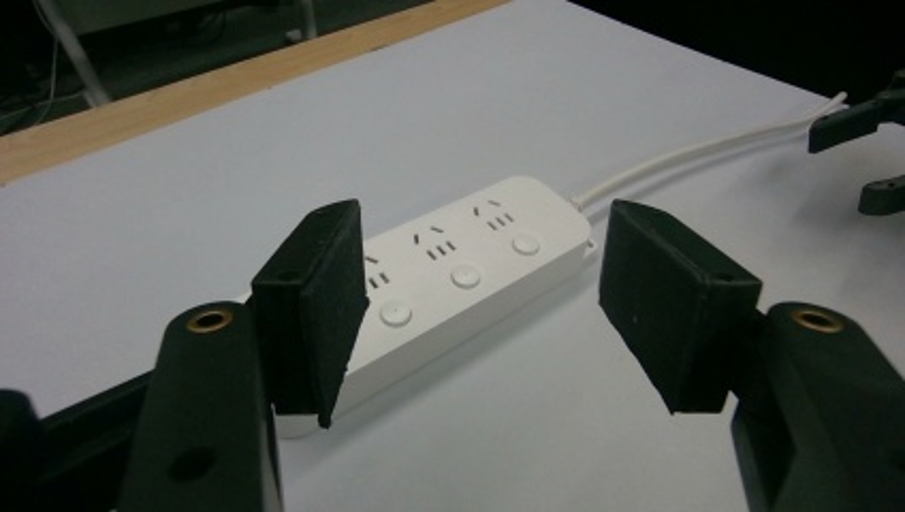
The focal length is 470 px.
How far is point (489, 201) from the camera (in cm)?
28.4
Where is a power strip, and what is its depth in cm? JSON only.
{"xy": [470, 261], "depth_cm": 25.0}
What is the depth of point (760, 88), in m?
0.468
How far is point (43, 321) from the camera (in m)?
0.250
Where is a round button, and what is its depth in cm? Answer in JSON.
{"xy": [393, 312], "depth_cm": 22.4}
